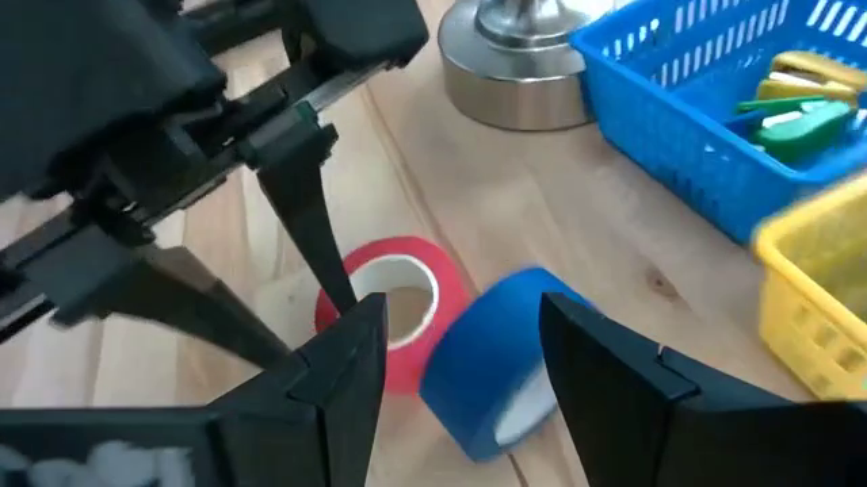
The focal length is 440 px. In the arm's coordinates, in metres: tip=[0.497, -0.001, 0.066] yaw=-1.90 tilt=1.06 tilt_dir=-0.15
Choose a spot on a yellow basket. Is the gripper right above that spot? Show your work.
Yellow basket: pixel (810, 242)
Spot straight below the gripper: (485, 343)
Error right in the image ≈ 0.095 m
Error up in the image ≈ 0.027 m
Image right, in the arm's axes = (cos(yaw), sin(yaw)) = (cos(-1.90), sin(-1.90)) = (-0.323, -0.946)
Image up, in the arm's axes = (-sin(yaw), cos(yaw)) = (0.946, -0.323)
Move = error right × image right + error up × image up = 0.095 × (-0.323, -0.946) + 0.027 × (0.946, -0.323) = (-0.005, -0.099) m
New position = tip + move = (0.497, -0.001) + (-0.005, -0.099) = (0.492, -0.100) m
Distance to move = √((-0.005)² + (-0.099)²) = 0.099 m
Lined up (within 0.02 m)? 0.099 ≥ 0.02, so no
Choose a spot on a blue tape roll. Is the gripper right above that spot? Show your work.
Blue tape roll: pixel (489, 398)
Spot straight below the gripper: (485, 343)
Error right in the image ≈ -0.001 m
Error up in the image ≈ -0.013 m
Image right, in the arm's axes = (cos(yaw), sin(yaw)) = (cos(-1.90), sin(-1.90)) = (-0.323, -0.946)
Image up, in the arm's axes = (-sin(yaw), cos(yaw)) = (0.946, -0.323)
Move = error right × image right + error up × image up = -0.001 × (-0.323, -0.946) + (-0.013) × (0.946, -0.323) = (-0.012, 0.005) m
New position = tip + move = (0.497, -0.001) + (-0.012, 0.005) = (0.485, 0.004) m
Distance to move = √((-0.012)² + 0.005²) = 0.013 m
Lined up (within 0.02 m)? 0.013 < 0.02, so yes
